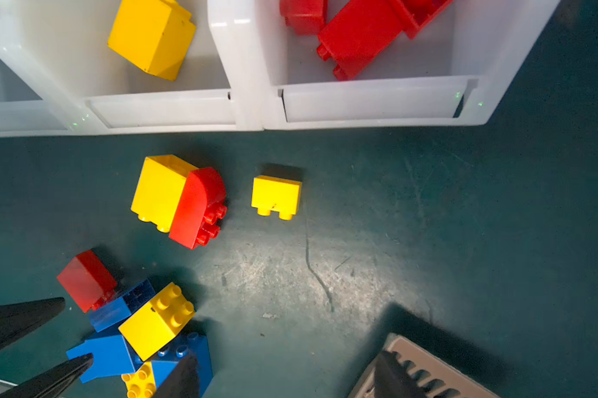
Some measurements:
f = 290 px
**Am I right that the red lego at (201, 209) is wider than 50 millimetres? Answer yes or no.**
No

**Estimate the physical length of the red lego at (201, 209) from the picture. No need to be exact.**
Roughly 55 millimetres at its longest.

**Do you think the red lego at (201, 209) or the square red plastic brick at (84, 278) is closer to the camera?**
That would be the red lego.

**Can you estimate how far the yellow brick at (166, 171) is from the red lego at (201, 209)? No need to be exact.**
~33 millimetres

